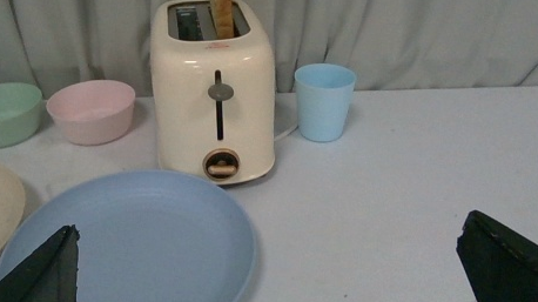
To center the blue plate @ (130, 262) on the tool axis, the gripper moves 0.084 m to the left and 0.258 m down.
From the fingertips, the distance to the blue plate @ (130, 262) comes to 0.357 m.
